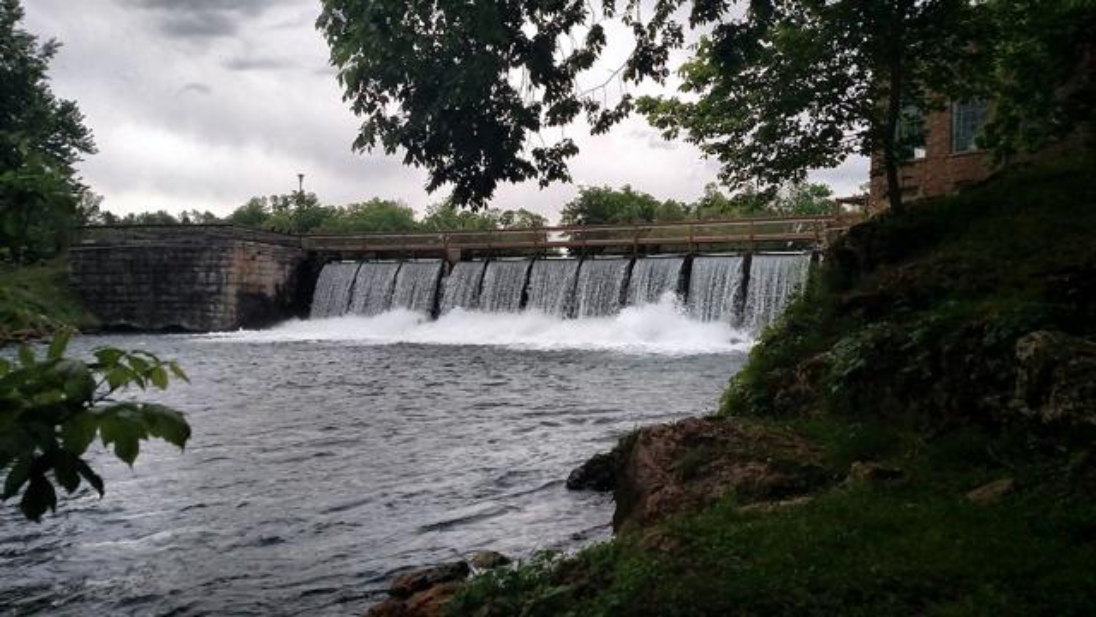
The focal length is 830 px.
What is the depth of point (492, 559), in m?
7.38
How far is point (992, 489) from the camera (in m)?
5.14
